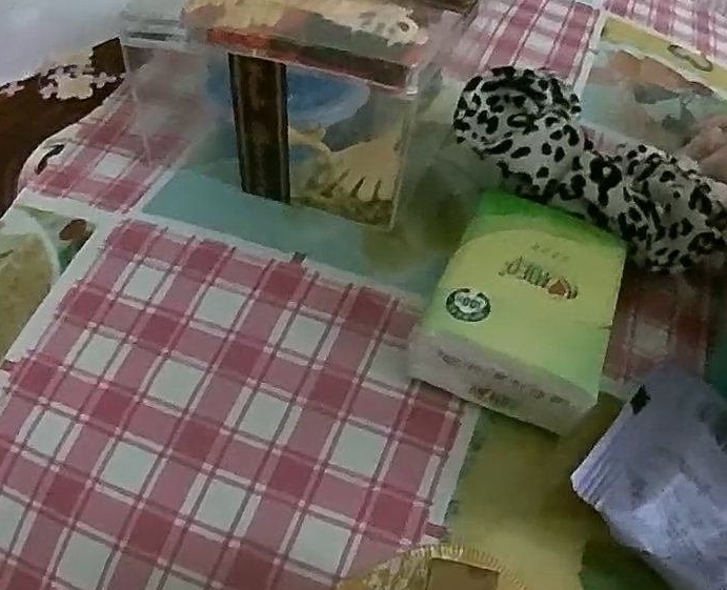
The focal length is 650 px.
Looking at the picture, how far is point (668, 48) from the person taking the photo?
0.31 m

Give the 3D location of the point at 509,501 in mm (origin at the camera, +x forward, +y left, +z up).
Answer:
(152, -36, -51)

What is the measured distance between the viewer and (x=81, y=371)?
16.7 centimetres

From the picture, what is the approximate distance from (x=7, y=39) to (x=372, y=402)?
0.26 meters

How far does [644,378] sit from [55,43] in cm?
28.2

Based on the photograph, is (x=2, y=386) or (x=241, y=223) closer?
(x=2, y=386)

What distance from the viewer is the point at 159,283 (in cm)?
18.6

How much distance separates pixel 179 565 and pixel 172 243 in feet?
0.33

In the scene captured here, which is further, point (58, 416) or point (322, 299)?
point (322, 299)

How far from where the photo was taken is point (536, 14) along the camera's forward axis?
30.6 cm

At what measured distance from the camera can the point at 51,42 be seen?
0.26 metres

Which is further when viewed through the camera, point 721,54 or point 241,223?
point 721,54

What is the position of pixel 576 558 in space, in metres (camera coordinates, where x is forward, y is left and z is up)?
(0.143, -0.053, -0.064)

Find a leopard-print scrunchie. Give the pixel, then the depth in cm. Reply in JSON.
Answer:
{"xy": [584, 167], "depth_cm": 18.0}

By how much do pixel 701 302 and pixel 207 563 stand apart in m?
0.18

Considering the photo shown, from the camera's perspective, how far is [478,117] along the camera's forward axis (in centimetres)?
20.3

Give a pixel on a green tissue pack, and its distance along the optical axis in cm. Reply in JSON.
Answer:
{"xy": [521, 309], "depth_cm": 15.7}

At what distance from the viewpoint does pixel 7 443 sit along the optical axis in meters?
0.15

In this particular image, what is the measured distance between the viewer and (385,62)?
167 mm

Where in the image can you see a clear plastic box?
(310, 78)
